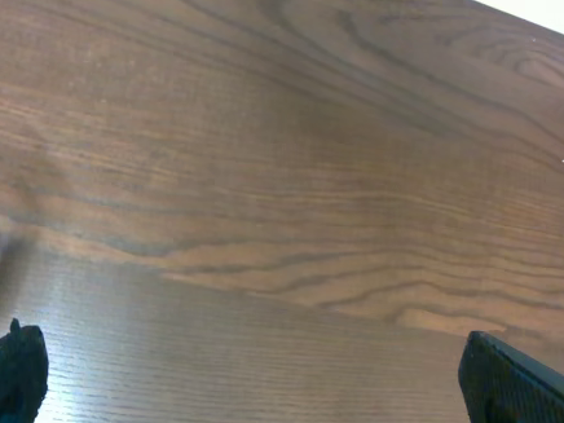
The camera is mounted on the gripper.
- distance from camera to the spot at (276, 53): 15.5 inches.
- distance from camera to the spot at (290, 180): 15.2 inches.
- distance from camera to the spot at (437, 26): 17.6 inches.
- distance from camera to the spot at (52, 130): 13.1 inches.
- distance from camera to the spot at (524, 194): 18.1 inches.
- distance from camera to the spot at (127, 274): 13.4 inches.
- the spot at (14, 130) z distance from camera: 12.8 inches.
